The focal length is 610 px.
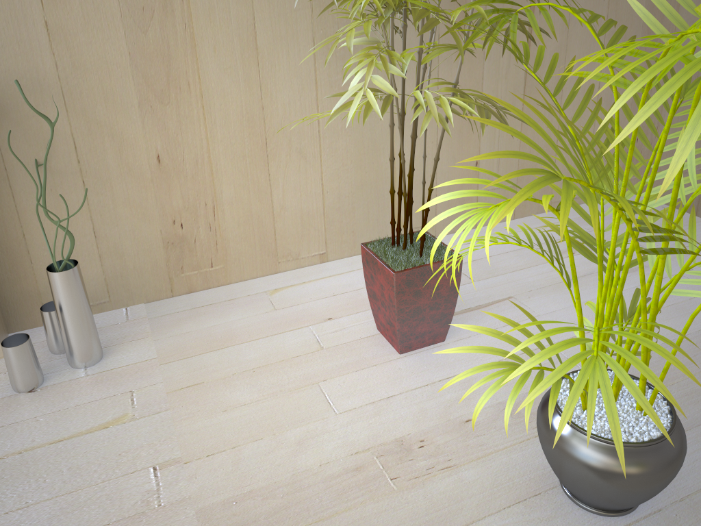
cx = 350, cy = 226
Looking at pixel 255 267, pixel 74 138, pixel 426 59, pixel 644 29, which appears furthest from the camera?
pixel 644 29

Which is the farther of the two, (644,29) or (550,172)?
(644,29)

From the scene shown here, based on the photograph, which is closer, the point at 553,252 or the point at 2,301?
the point at 2,301

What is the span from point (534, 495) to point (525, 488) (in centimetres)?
2

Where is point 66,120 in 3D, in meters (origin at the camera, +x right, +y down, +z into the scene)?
(-0.78, -0.29, 1.66)

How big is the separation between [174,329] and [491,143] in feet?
4.28

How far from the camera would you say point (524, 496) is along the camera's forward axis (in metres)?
1.18

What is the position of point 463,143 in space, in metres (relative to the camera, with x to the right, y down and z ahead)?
(0.41, -0.30, 2.22)

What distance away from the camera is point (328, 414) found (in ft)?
4.66

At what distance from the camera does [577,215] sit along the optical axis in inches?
96.5

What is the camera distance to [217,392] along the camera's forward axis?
4.96 feet

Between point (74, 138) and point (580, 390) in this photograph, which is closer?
point (580, 390)

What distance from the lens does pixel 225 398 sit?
1.49m

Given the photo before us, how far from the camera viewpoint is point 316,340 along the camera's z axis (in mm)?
1706

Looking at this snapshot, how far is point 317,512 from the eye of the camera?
3.82 ft

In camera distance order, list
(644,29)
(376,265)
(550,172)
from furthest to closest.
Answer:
(644,29)
(376,265)
(550,172)

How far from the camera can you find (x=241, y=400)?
1480 millimetres

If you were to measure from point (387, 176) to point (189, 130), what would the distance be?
70 cm

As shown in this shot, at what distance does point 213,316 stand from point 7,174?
2.26 feet

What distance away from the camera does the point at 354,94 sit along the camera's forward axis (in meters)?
1.40

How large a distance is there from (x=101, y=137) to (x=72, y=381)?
2.19ft

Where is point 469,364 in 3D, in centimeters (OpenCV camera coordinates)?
(31, 36, 157)

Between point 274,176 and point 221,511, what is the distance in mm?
1063
